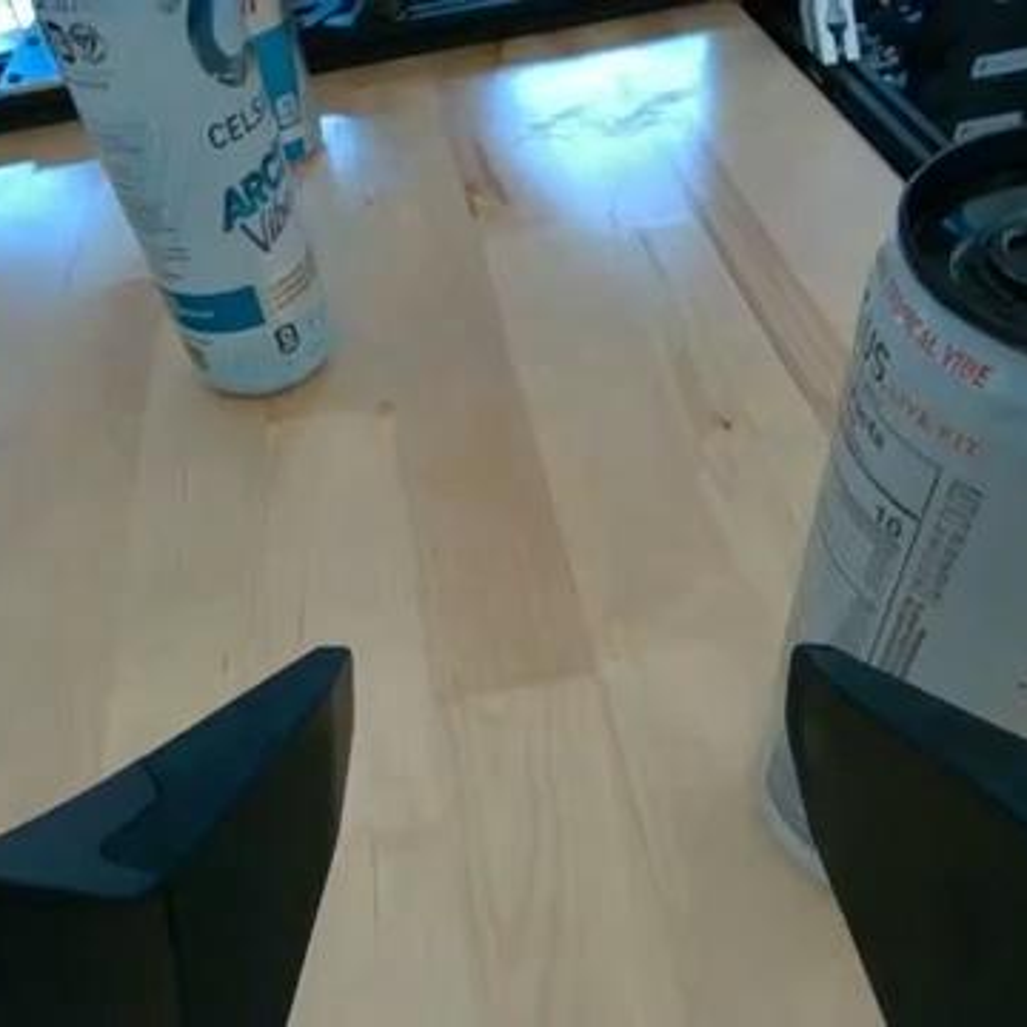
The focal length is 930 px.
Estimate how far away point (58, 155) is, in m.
0.51
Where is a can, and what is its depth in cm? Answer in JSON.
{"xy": [158, 55], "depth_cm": 25.1}
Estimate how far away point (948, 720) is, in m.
0.08
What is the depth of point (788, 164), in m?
0.42
